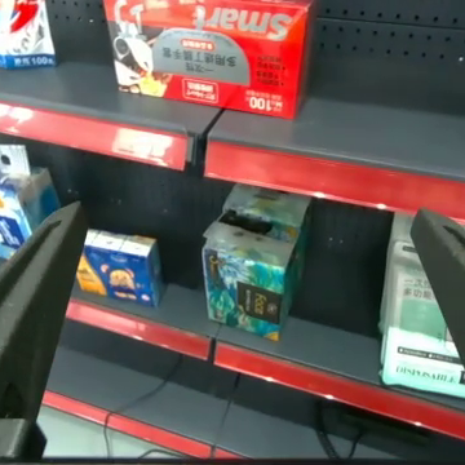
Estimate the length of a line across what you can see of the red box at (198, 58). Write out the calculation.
Real size ≈ 23.0 cm
Endpoints: (115, 58), (306, 58)
Size in the image = 306 − 115 = 191 px
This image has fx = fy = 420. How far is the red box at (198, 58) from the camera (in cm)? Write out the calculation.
Distance = focal length × real size ÷ size in the image = 420 × 23.0 ÷ 191 = 50.6 cm
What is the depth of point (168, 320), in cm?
74.4
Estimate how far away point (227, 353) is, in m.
0.717
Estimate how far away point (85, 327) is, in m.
1.101
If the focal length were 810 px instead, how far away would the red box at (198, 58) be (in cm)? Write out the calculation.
Distance = focal length × real size ÷ size in the image = 810 × 23.0 ÷ 191 = 97.5 cm
